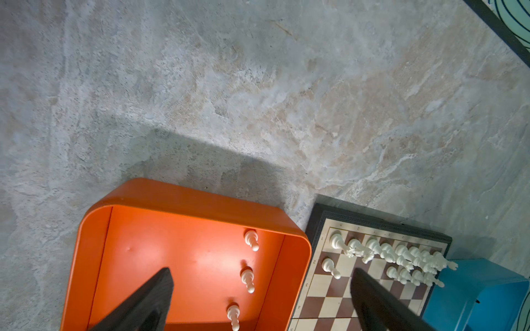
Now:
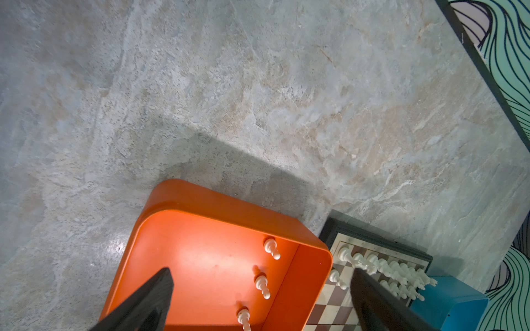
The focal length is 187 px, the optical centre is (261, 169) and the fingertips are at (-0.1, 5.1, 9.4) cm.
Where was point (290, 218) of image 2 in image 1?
[270, 207]
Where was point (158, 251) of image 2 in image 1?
[127, 251]
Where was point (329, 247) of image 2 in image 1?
[318, 235]
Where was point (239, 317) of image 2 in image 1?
[228, 313]
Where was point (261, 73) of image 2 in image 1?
[212, 59]
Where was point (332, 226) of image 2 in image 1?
[319, 212]
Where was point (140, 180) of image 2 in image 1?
[104, 183]
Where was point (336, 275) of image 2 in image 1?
[329, 264]
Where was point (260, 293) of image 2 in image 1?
[246, 288]
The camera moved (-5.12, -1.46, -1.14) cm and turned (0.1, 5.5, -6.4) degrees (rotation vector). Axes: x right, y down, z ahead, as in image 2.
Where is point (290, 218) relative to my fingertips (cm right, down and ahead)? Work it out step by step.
Same point in image 1: (270, 207)
Lens distortion: small
Without the rotation = (270, 207) rotated by (-0.1, -5.5, 6.4) degrees = (248, 207)
Shift in x = 248 - 290 = -42 px
Pixels from centre = 248 - 261 = -13 px
Depth = (focal length · move right - pixels from centre · move ahead) / shift = (187 · (-5.12) - (-13) · (-1.14)) / (-42) = (-957.44 - 14.82) / (-42) = -972.26 / (-42) = 23.1 cm
Right of the camera ≈ 3.6 cm
Down from the camera ≈ 5.6 cm
From the fingertips = (right, down, depth) - fingertips = (3.6, 5.6, 23.1) - (-0.1, 5.1, 9.4) = (3.7, 0.5, 13.7) cm
Would closing now pinch that exact spot? no
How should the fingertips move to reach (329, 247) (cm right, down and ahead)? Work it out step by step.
Same point in image 1: (318, 235)
Lens distortion: small
Without the rotation = (318, 235) rotated by (-0.1, -5.5, 6.4) degrees = (291, 239)
Shift in x = 291 - 329 = -38 px
Pixels from centre = 291 - 261 = 30 px
Depth = (focal length · move right - pixels from centre · move ahead) / shift = (187 · (-5.12) - 30 · (-1.14)) / (-38) = (-957.44 - (-34.2)) / (-38) = -923.24 / (-38) = 24.3 cm
Right of the camera ≈ 8.9 cm
Down from the camera ≈ 9.4 cm
From the fingertips = (right, down, depth) - fingertips = (8.9, 9.4, 24.3) - (-0.1, 5.1, 9.4) = (9.0, 4.3, 14.9) cm
Would closing now pinch that exact spot? no
